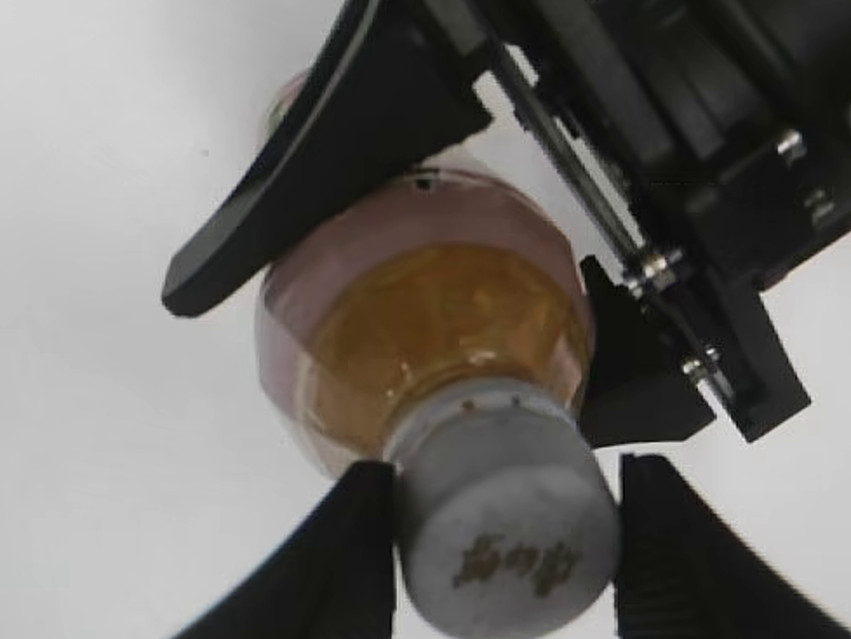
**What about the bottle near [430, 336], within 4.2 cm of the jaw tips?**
Yes

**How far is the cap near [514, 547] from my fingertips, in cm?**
1.5 cm

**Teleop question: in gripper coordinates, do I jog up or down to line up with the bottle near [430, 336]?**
Up

